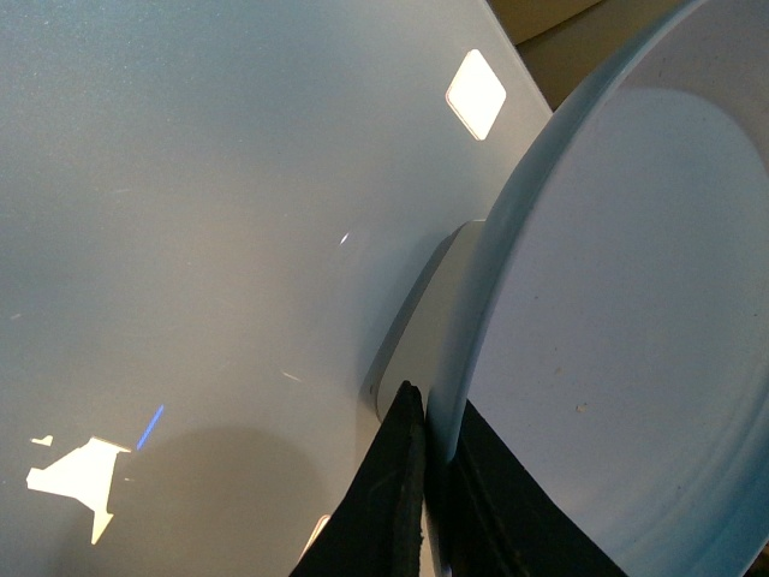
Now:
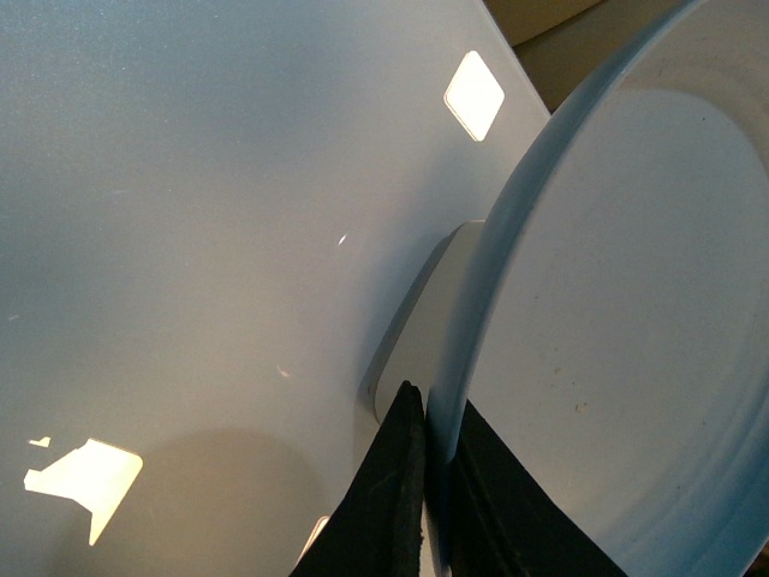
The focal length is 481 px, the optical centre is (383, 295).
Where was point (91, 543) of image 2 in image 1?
[94, 542]
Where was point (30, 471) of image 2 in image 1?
[33, 470]
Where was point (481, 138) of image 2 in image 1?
[482, 137]
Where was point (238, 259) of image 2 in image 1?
[240, 258]
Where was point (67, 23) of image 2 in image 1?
[69, 21]
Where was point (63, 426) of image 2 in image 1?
[65, 425]
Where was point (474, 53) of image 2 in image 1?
[475, 52]
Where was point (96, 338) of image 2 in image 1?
[98, 337]
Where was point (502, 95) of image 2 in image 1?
[504, 94]
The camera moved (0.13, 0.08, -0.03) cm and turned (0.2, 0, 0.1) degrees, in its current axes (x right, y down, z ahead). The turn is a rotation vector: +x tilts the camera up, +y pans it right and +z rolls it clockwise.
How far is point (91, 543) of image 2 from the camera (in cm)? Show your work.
In image 1: (94, 542)
Lens distortion: small
Without the rotation = (94, 542) rotated by (-0.2, 0, -0.1) degrees = (94, 545)
Shift in x = 94 - 91 = 3 px, too small to triangulate
Depth by eye ≈ 33.0 cm
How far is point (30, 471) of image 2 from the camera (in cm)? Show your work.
In image 1: (33, 470)
Lens distortion: small
Without the rotation = (33, 470) rotated by (-0.2, 0, -0.1) degrees = (33, 473)
Shift in x = 33 - 30 = 3 px, too small to triangulate
Depth by eye ≈ 30.7 cm
